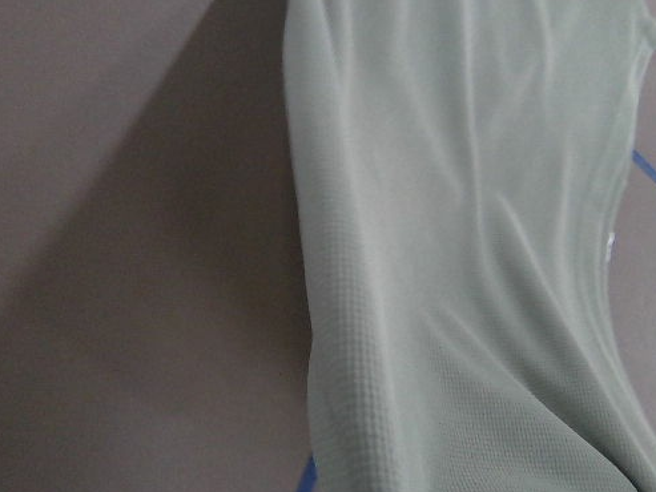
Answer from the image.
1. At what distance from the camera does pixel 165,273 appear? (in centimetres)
33.2 centimetres.
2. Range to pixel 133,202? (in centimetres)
32.8 centimetres.
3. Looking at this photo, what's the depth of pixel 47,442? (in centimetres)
29.8 centimetres.
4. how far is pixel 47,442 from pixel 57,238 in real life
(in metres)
0.097 metres.
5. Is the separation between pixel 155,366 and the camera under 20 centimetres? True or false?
False.
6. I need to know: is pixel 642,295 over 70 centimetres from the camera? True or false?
False.
